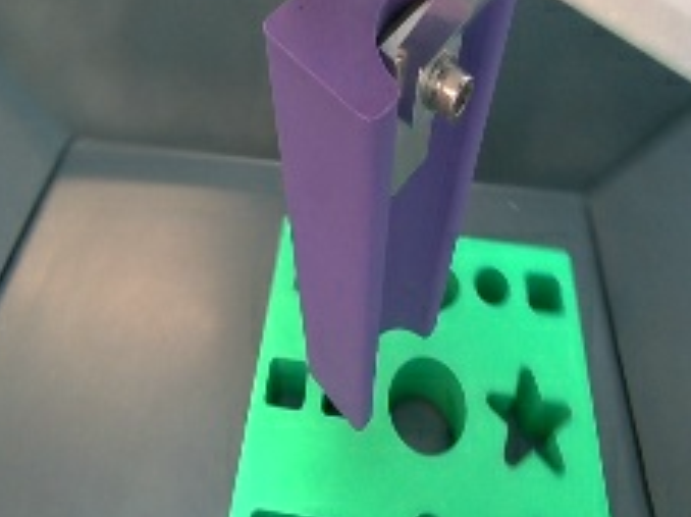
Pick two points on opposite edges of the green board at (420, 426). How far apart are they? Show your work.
Physical span ≈ 22.9 cm
Endpoints: (246, 426), (594, 426)
Apparent span = 594 − 246 = 348 px
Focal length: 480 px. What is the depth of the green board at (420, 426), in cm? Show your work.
Distance = focal length × physical span ÷ apparent span = 480 × 22.9 ÷ 348 = 31.6 cm
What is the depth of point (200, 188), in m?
0.474
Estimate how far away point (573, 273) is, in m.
0.428
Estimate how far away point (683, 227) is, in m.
0.375
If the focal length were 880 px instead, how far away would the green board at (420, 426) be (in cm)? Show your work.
Distance = focal length × physical span ÷ apparent span = 880 × 22.9 ÷ 348 = 57.9 cm
